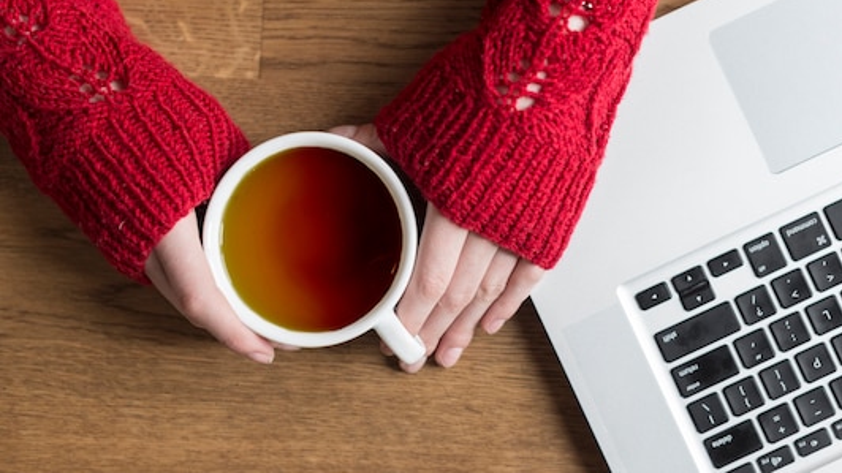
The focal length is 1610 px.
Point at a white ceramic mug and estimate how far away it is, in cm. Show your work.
Position in the image: (399, 277)
Edge pixels: (239, 158), (417, 359)
Size in pixels = √((417 - 239)² + (359 - 158)²) = 268 px
Physical size ≈ 12.0 cm
Distance = focal length · physical size / size in pixels = 1610 · 12.0 / 268 = 72.1 cm
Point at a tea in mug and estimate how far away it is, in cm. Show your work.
Position in the image: (311, 239)
Edge pixels: (299, 147), (323, 329)
Size in pixels = √((323 - 299)² + (329 - 147)²) = 184 px
Physical size ≈ 8.5 cm
Distance = focal length · physical size / size in pixels = 1610 · 8.5 / 184 = 74.4 cm
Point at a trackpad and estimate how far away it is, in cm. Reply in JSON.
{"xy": [838, 59], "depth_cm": 78.0}
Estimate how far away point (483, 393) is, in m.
0.805
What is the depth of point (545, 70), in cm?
74.4
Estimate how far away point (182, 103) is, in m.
0.757
